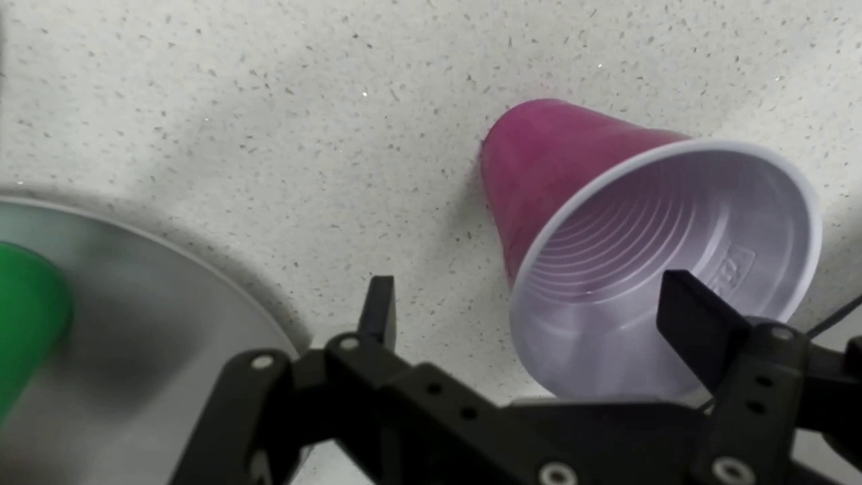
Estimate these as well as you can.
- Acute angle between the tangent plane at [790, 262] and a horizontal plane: 73 degrees
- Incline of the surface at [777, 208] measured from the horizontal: 76 degrees
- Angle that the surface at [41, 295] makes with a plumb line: 5 degrees
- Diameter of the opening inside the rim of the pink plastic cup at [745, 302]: 0.086 metres
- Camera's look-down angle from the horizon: 60 degrees
